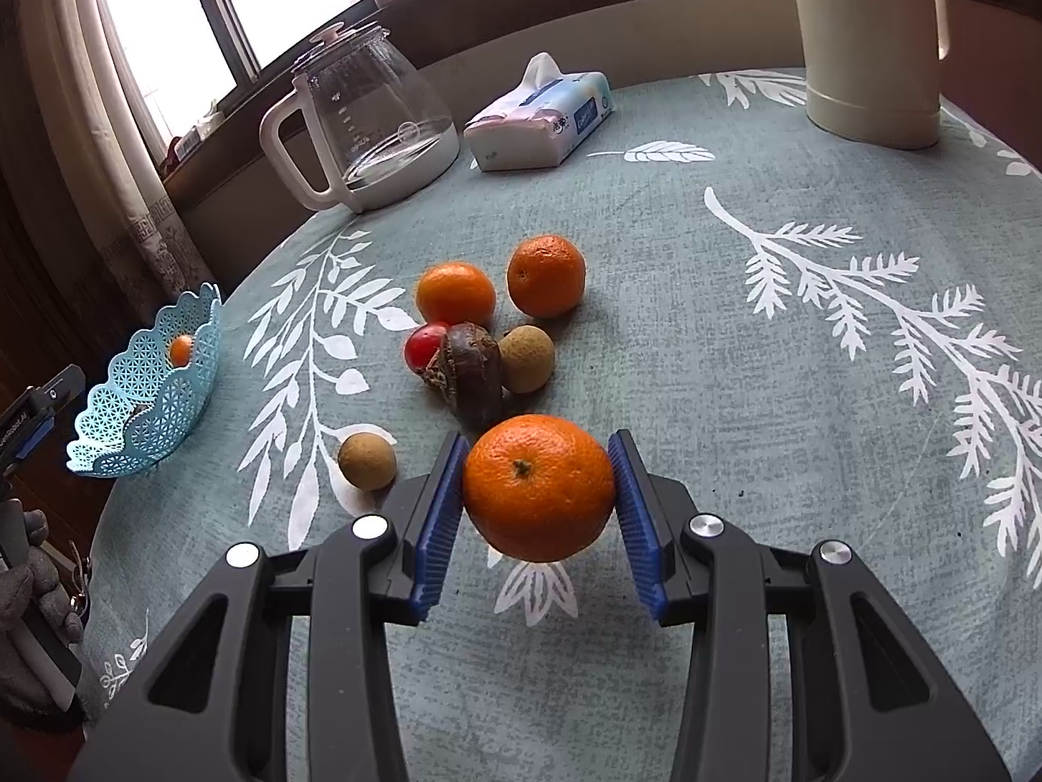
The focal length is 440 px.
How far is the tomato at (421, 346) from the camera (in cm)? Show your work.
Actual span ≈ 2.5 cm
Edges: (408, 366), (437, 323)
Apparent span = √((437 - 408)² + (366 - 323)²) = 52 px
Distance from the camera = focal length · actual span / apparent span = 440 · 2.5 / 52 = 21.2 cm
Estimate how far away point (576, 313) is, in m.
0.212
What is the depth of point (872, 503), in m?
0.101
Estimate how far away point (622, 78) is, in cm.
49.8
